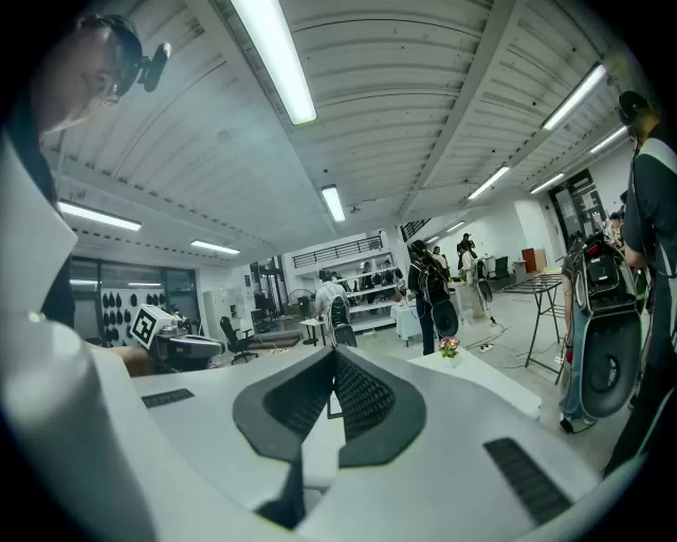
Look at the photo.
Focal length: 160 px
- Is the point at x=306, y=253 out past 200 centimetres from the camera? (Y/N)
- Y
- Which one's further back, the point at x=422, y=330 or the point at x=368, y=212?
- the point at x=368, y=212
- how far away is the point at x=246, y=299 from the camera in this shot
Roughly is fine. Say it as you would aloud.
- four hundred thirty-two centimetres
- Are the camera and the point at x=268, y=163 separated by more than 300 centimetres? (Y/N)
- N
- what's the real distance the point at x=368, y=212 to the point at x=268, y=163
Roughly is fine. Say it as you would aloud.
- two hundred seventy-seven centimetres
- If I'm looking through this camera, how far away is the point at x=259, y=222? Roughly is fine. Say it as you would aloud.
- three hundred nine centimetres
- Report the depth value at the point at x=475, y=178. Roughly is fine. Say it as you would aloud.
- two hundred seventy-one centimetres
